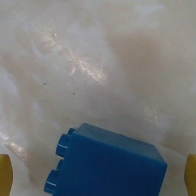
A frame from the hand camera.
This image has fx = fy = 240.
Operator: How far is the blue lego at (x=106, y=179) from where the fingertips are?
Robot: 6 mm.
